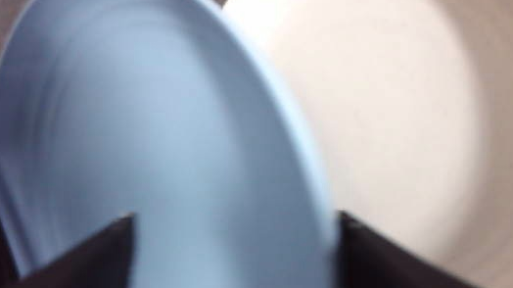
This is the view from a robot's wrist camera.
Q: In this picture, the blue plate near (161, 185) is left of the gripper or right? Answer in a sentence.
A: In the photo, the blue plate near (161, 185) is found to the left of the gripper.
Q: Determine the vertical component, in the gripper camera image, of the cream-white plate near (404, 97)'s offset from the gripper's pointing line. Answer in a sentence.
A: The gripper's vertical error to the cream-white plate near (404, 97), expressed in its own frame, is 1.2 cm up.
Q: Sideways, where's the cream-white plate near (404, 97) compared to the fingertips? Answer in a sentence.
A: Laterally, the cream-white plate near (404, 97) lies away from the gripper tips by 8.5 cm right.
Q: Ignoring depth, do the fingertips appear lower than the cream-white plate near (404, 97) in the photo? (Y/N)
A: Y.
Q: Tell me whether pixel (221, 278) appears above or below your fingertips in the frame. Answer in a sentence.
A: In the frame, pixel (221, 278) is below the fingertips.
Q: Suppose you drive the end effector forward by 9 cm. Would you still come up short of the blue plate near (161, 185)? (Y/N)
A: N.
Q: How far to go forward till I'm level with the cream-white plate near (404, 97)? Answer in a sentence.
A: In the gripper's forward direction, the gap from the tips to the cream-white plate near (404, 97) measures 10.1 cm.
